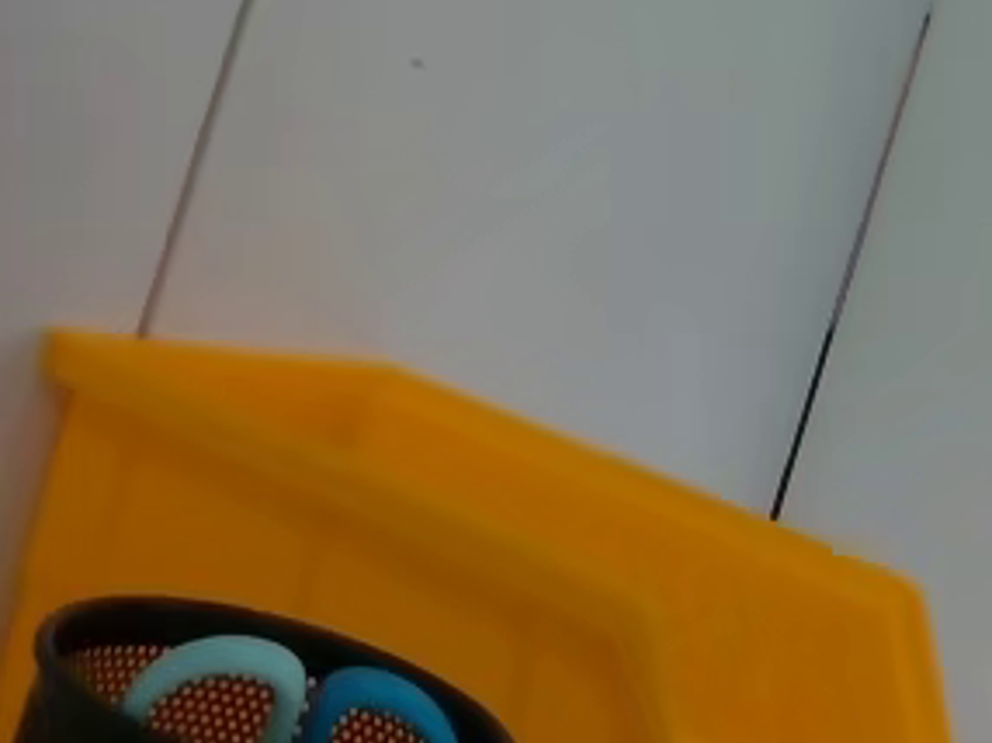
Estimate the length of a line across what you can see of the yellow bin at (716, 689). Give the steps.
True size ~ 23.1 cm
Edge pixels: (25, 559), (943, 707)
Apparent size = sqrt((943 - 25)**2 + (707 - 559)**2) = 930 px
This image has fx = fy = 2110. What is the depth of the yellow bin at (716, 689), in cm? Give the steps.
Distance = focal length * true size / apparent size = 2110 * 23.1 / 930 = 52.4 cm
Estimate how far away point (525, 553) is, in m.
0.445
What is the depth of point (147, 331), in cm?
55.4
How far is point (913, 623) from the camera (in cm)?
53.5
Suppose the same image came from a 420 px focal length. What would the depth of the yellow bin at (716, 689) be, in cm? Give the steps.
Distance = focal length * true size / apparent size = 420 * 23.1 / 930 = 10.4 cm
